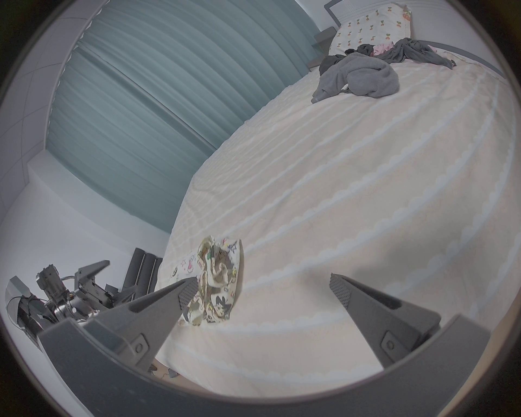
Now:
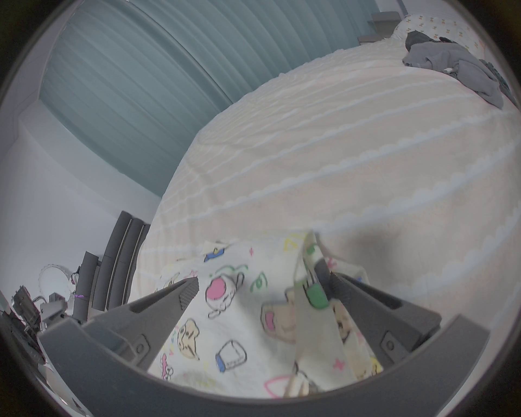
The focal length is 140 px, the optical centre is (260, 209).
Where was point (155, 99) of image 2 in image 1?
[154, 153]
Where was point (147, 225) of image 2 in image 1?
[159, 258]
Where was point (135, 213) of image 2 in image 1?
[148, 249]
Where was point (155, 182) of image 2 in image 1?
[165, 221]
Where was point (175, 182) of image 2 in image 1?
[180, 219]
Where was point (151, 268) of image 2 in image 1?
[169, 274]
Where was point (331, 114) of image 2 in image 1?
[251, 169]
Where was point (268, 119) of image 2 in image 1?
[228, 172]
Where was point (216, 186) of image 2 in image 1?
[202, 219]
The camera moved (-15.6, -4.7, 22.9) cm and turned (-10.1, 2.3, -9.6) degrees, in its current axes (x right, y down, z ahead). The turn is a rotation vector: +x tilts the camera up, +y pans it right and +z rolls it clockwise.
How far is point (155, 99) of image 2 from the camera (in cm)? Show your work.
In image 1: (154, 153)
Lens distortion: too large to triangulate
Depth ≈ 88.2 cm
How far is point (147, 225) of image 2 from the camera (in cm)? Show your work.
In image 1: (159, 258)
Lens distortion: too large to triangulate
Depth ≈ 159.1 cm
